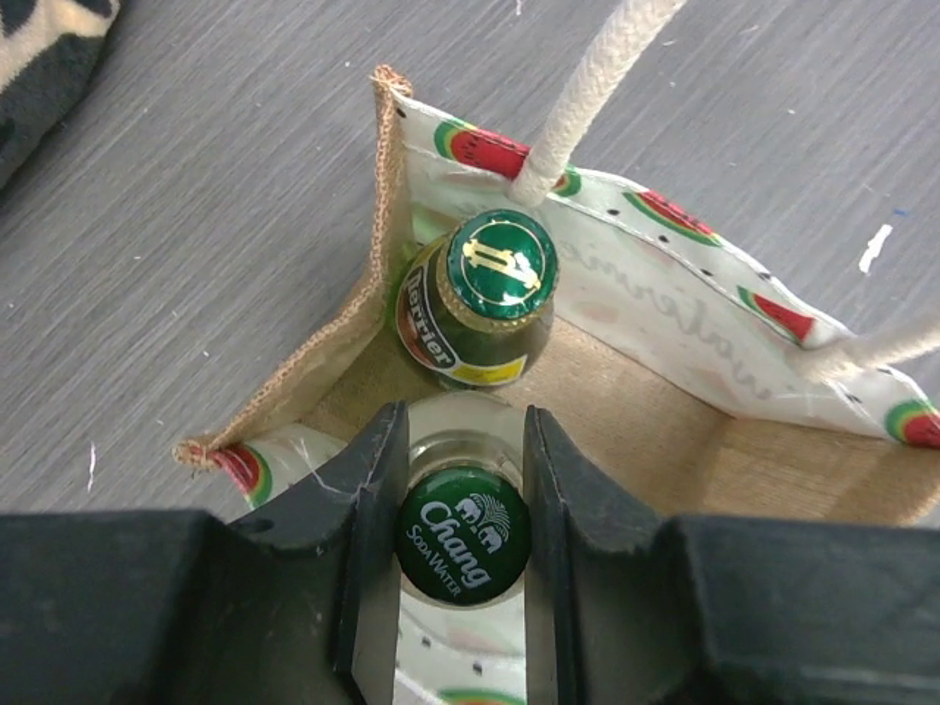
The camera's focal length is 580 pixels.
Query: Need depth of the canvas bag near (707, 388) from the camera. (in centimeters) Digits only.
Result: 28.2
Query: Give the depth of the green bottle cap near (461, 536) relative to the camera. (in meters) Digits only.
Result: 0.109
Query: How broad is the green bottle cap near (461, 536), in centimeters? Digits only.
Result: 2.6
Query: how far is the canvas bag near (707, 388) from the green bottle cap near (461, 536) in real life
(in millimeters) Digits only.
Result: 210
